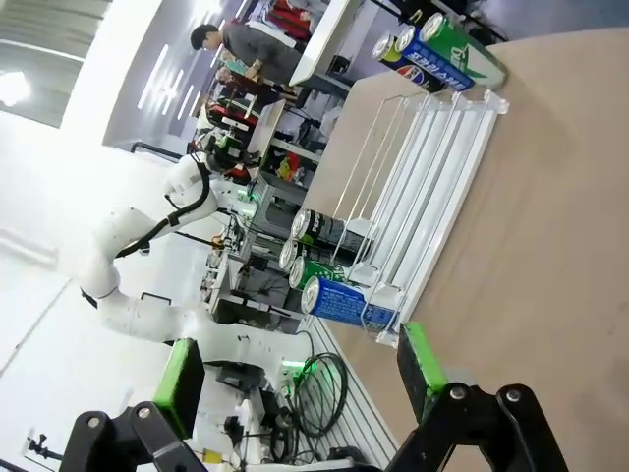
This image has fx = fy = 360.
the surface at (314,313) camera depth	46 centimeters
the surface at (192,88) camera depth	514 centimeters
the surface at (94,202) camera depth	323 centimeters
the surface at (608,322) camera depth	23 centimeters
